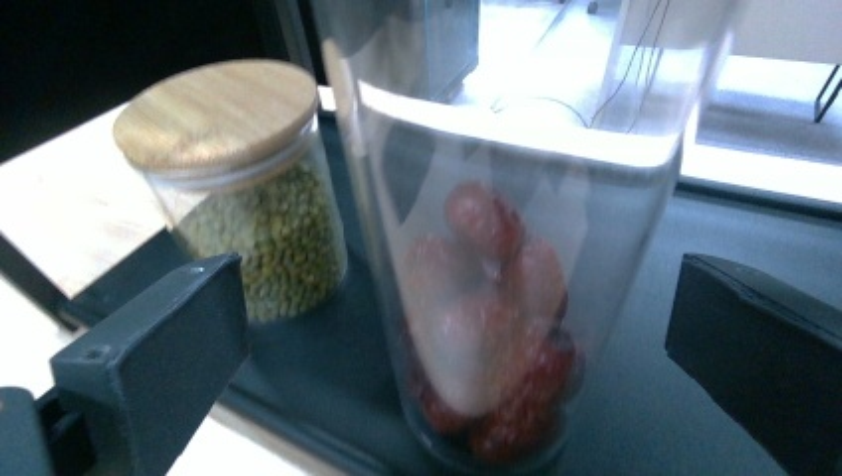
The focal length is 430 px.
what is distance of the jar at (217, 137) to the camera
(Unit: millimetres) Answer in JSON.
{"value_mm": 131}
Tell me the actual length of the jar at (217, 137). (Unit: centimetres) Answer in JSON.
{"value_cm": 10.4}
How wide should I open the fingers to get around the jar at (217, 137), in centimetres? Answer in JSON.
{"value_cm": 5.9}
